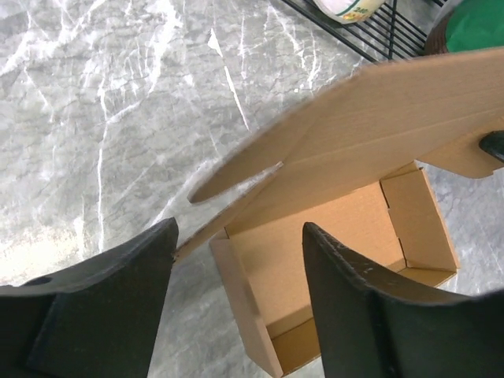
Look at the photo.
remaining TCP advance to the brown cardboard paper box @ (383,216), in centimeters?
Close to 9.3 cm.
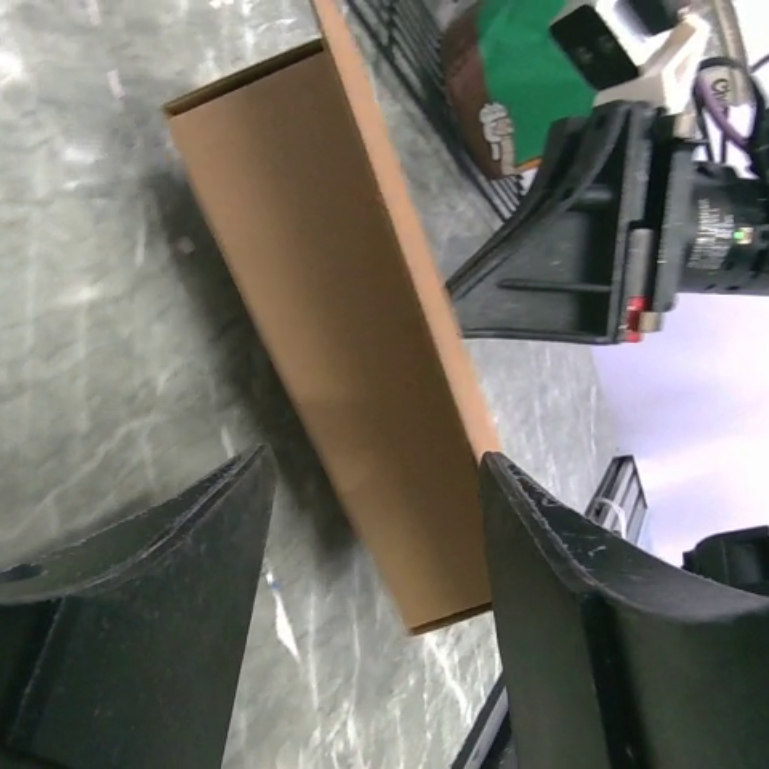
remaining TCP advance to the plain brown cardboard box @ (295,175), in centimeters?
Close to 8.4 cm.
